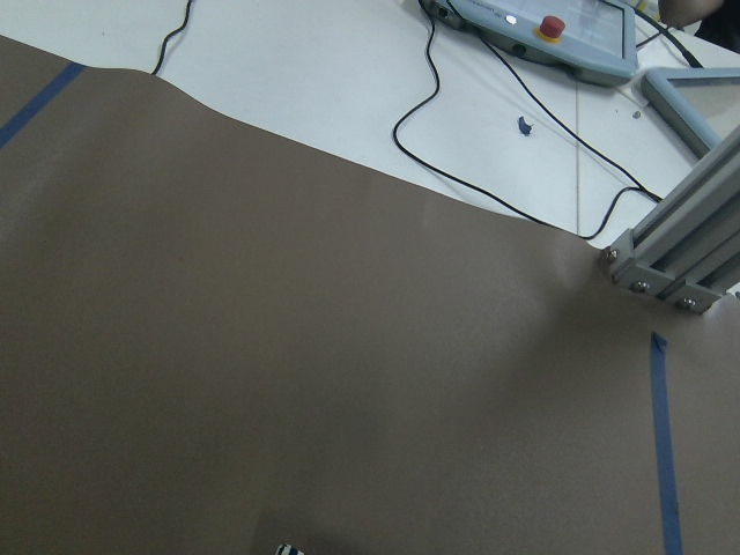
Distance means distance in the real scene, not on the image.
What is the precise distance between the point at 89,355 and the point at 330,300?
0.388 feet

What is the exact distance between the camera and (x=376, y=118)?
56.2 cm

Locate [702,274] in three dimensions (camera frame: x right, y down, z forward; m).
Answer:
(0.201, -0.004, 0.325)

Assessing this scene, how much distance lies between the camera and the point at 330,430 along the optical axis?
0.825 feet

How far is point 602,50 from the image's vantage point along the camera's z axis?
2.303 feet

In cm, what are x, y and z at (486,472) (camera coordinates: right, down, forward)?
(5.6, 9.2, 25.9)

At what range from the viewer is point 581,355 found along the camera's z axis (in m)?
0.313

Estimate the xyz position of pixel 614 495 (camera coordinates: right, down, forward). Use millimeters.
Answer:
(122, 108, 269)

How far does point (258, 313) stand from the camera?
0.905ft

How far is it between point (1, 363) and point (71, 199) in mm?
96

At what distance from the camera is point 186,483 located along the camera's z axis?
22.4 centimetres

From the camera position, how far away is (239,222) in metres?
0.305

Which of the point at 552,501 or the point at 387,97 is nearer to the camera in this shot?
the point at 552,501

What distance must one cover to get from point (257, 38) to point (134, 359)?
1.491ft

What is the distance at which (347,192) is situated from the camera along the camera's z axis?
13.36 inches

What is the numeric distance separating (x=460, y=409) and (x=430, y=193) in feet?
0.490

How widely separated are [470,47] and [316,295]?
524 mm

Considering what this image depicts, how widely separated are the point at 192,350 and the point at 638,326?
0.265 metres

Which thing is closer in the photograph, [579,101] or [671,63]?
[579,101]

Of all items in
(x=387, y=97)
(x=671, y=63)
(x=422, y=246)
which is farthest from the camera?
(x=671, y=63)

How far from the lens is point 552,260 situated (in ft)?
1.147

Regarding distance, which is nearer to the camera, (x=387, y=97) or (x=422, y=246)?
(x=422, y=246)

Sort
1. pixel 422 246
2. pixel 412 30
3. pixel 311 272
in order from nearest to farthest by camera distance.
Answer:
pixel 311 272 → pixel 422 246 → pixel 412 30
